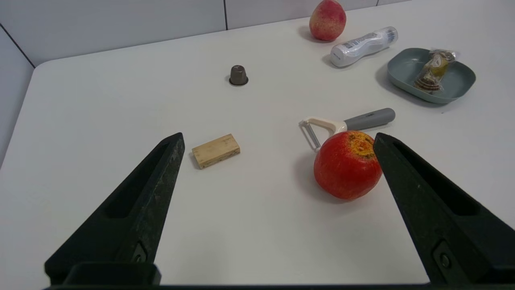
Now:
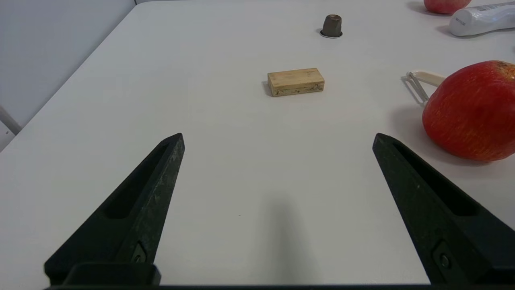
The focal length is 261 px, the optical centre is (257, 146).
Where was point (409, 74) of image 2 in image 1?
[304, 122]
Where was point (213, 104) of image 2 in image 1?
hidden
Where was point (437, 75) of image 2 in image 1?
[323, 120]
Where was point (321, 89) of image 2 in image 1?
[238, 153]
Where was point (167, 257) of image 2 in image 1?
out of view
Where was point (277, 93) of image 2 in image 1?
[203, 166]
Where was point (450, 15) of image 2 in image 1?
[331, 43]
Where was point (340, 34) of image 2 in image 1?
[246, 80]
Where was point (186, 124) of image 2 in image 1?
hidden
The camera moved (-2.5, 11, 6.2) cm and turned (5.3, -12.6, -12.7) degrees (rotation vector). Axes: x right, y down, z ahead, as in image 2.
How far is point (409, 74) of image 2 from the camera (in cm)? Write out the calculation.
Match in image 1: (304, 122)
Lens distortion: small
With the camera's turn undone = (304, 122) rotated by (-5.3, 12.6, 12.7) degrees = (368, 164)
Parallax in y = 164 - 74 = 90 px
Pixels from centre = 164 - 146 = 18 px
Depth = (focal length × move down - pixels from centre × move ahead) / parallax = (261 × 11 - 18 × 6.2) / 90 = (2871 - 111.6) / 90 = 2759.4 / 90 = 30.7 cm
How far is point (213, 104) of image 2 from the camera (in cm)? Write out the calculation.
Match in image 1: hidden, so can't triangulate
Depth by eye ≈ 28.7 cm
